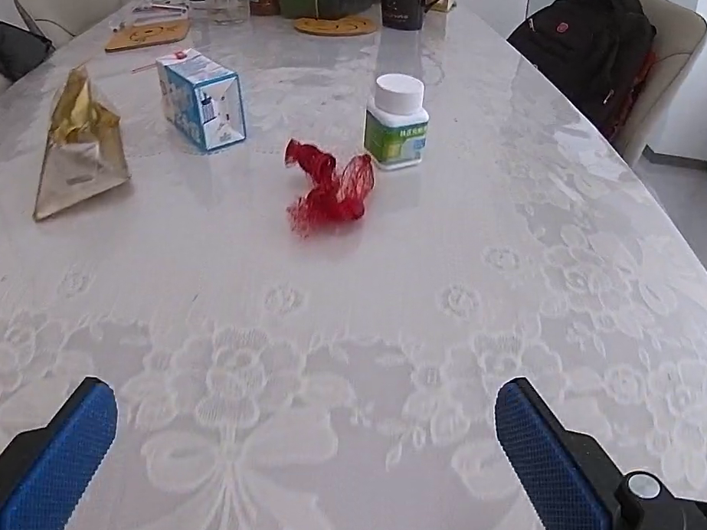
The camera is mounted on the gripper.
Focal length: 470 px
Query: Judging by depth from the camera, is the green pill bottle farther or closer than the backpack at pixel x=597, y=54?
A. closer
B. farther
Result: A
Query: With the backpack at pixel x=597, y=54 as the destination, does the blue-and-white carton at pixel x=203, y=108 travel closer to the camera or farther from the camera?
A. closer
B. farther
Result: B
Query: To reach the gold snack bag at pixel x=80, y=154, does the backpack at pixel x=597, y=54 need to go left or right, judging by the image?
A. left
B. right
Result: A
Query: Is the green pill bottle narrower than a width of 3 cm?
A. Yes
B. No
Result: B
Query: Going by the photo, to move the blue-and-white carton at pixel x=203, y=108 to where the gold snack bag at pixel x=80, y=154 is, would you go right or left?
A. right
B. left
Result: B
